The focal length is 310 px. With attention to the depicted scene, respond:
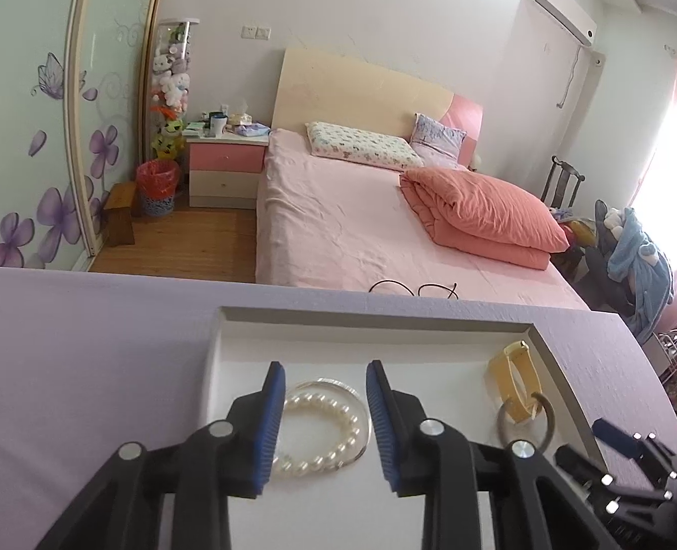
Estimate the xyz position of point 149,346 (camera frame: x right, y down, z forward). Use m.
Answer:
(-0.148, 0.054, 0.205)

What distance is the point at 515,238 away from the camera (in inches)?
42.86

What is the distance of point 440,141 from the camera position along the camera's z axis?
6.260 ft

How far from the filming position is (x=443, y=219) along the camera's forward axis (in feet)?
3.694

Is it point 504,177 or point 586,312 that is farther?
point 504,177

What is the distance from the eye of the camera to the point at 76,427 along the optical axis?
0.134 metres

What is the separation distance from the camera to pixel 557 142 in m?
2.260

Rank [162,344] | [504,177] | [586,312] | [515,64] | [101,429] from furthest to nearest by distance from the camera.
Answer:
[504,177], [515,64], [586,312], [162,344], [101,429]

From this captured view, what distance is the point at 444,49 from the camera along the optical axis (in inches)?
65.37

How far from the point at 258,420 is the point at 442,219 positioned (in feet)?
3.807

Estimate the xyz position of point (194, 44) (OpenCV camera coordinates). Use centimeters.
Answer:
(-85.9, -144.5, 135.5)

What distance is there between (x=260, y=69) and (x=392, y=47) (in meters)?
0.870

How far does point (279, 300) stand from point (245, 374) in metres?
0.087

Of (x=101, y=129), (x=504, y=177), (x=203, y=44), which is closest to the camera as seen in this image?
(x=101, y=129)

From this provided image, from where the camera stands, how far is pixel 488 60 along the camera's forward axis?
5.651 ft

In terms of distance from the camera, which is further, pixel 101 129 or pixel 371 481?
pixel 101 129

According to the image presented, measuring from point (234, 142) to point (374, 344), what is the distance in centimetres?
163.0

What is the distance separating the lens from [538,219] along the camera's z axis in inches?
43.80

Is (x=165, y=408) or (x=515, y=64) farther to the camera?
(x=515, y=64)

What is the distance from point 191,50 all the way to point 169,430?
2.090 meters

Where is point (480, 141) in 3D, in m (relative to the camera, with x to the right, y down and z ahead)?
(1.161, -1.111, 2.176)

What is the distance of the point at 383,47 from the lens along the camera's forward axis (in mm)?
1620

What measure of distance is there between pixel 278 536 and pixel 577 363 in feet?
1.376
